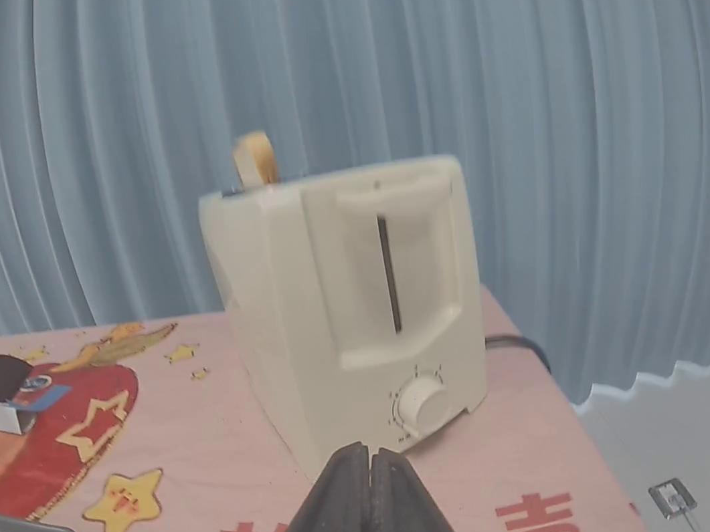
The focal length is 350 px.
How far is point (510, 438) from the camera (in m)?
0.192
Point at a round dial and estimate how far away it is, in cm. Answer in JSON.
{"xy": [424, 400], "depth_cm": 16.8}
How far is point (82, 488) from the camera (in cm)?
17.5
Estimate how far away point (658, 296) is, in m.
0.957
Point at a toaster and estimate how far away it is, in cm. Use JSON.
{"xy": [348, 282], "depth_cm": 15.4}
